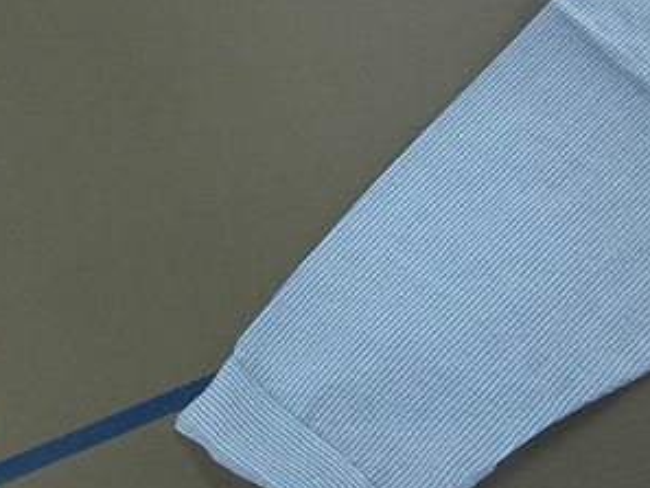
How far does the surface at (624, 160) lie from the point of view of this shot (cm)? Approximately 51.6 cm.
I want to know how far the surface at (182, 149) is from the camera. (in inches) Around 20.1 in.
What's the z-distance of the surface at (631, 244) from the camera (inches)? It's 19.9 in away.
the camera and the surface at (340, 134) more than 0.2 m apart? yes
